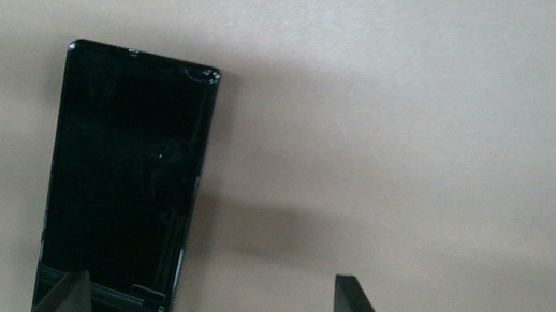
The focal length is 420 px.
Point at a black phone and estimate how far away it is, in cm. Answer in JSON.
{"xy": [136, 108], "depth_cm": 18.7}
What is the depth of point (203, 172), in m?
0.210
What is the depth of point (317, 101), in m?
0.201
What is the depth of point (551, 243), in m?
0.211
